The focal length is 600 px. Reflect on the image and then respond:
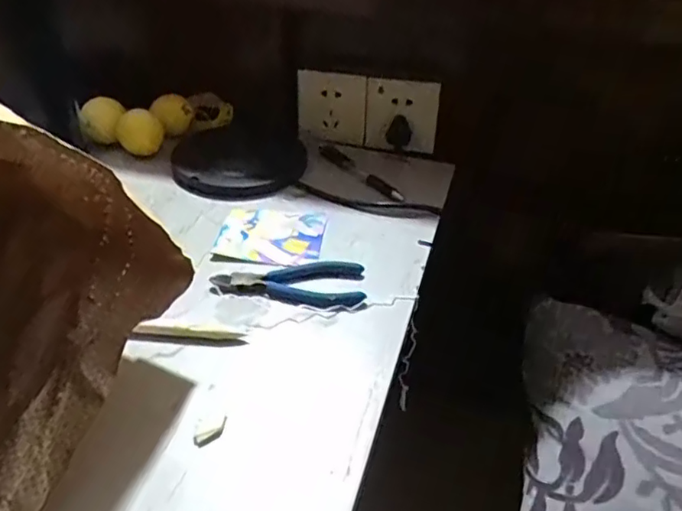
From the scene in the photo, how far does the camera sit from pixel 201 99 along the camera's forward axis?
2.576 feet

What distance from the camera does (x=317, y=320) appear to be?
1.586 feet

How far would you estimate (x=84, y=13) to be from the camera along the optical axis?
2.636 feet

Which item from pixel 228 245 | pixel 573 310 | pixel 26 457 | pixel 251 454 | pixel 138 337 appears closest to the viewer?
pixel 26 457

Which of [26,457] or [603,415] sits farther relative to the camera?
[603,415]

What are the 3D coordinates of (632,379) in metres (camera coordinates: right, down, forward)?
(0.280, 0.119, 0.580)

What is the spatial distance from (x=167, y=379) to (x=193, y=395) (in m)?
0.026

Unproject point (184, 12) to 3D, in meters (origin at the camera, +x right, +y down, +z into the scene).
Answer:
(-0.188, -0.292, 0.727)

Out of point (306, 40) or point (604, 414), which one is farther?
point (306, 40)

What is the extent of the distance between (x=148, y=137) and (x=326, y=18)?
0.793ft

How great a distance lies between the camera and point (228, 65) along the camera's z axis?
772mm

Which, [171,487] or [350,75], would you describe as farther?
[350,75]

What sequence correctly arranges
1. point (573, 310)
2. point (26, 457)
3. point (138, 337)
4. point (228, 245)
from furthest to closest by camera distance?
1. point (573, 310)
2. point (228, 245)
3. point (138, 337)
4. point (26, 457)

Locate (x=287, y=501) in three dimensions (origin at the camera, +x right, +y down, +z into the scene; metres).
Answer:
(-0.031, 0.145, 0.356)

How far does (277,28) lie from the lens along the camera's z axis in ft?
2.255

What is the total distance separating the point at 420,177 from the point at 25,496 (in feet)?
1.637

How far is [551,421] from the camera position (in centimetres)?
60.4

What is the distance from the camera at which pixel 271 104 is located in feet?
2.574

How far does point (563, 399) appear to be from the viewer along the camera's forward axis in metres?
0.605

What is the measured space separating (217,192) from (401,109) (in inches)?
10.21

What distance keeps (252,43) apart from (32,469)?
1.762 ft

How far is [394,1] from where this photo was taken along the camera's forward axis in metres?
0.720

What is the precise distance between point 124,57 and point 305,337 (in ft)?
1.894
